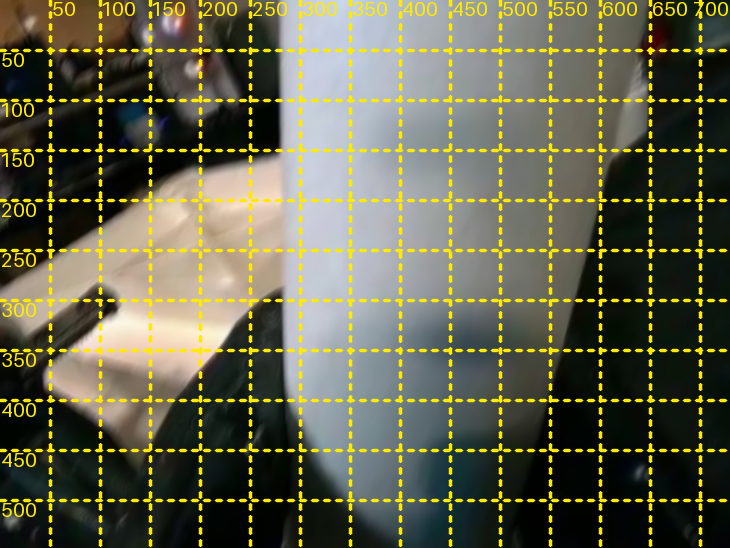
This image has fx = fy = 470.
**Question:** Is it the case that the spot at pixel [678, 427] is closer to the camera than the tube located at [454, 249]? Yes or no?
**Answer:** No.

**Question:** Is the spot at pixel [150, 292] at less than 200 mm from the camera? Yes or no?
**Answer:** No.

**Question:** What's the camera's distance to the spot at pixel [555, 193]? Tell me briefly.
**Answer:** Close to 53 mm.

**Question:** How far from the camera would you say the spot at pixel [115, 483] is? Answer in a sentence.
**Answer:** The spot at pixel [115, 483] sits about 183 mm away.

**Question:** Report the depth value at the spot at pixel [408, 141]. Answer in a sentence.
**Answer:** That's 50 mm.

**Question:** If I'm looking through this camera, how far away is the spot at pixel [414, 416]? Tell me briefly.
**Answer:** Estimated at 62 mm.

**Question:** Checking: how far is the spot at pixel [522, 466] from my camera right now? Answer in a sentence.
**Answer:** It's 72 mm away.

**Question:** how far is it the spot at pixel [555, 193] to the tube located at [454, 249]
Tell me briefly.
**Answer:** 13 mm

